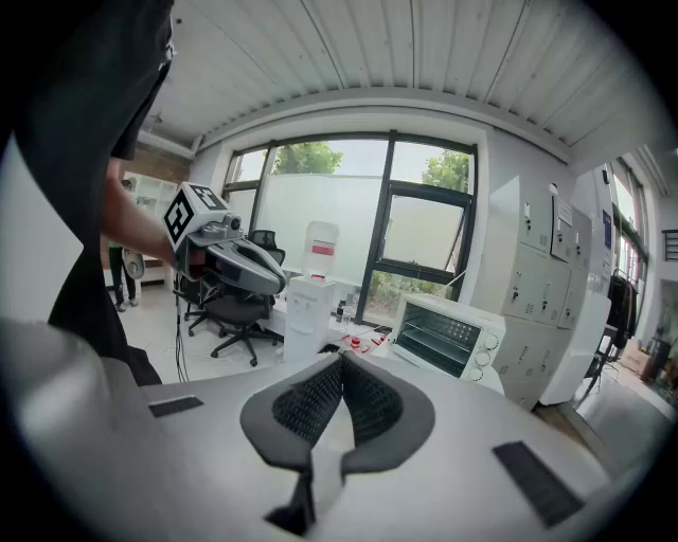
In this photo, of the spot at pixel <353, 339> and the spot at pixel <213, 324>, the more distant one is the spot at pixel <213, 324>.
Measured in 3D, the distance from the spot at pixel <400, 288> to the spot at pixel <446, 345> is 3.6 feet.
The photo places the spot at pixel <446, 345> at a depth of 2.1 feet.
The spot at pixel <250, 313> appears at a camera distance of 4.3 feet.
